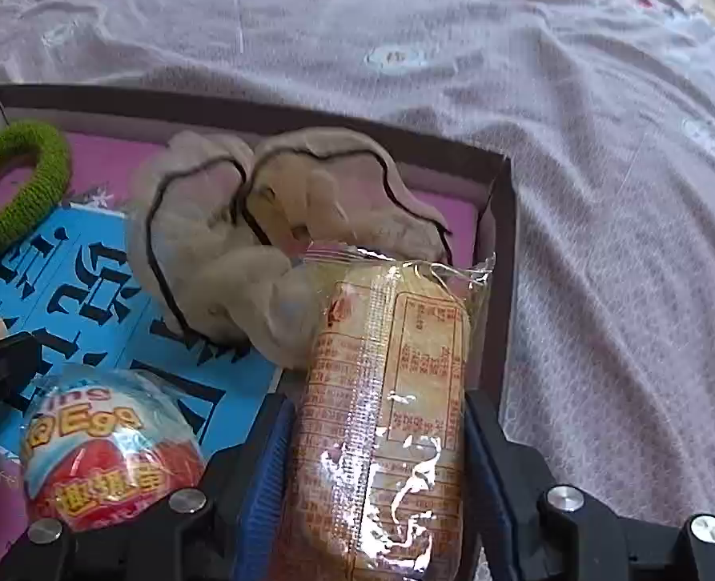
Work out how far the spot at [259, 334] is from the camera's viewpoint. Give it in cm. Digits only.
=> 13.4
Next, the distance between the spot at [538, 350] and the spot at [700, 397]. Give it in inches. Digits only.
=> 2.9
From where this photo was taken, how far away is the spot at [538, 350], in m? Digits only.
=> 0.173
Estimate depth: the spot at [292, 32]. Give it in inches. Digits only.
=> 11.5
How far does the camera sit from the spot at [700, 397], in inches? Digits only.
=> 6.3
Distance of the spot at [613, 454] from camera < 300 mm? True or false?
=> true
